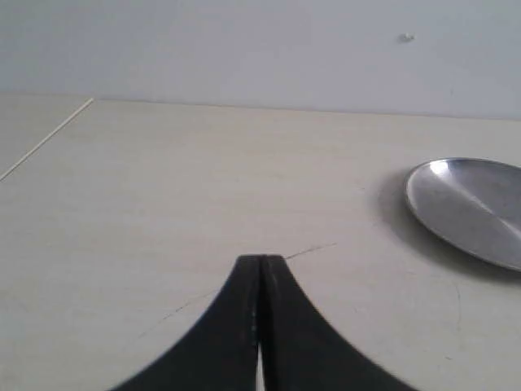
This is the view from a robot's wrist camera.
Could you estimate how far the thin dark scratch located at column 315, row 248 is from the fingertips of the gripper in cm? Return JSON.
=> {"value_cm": 28}
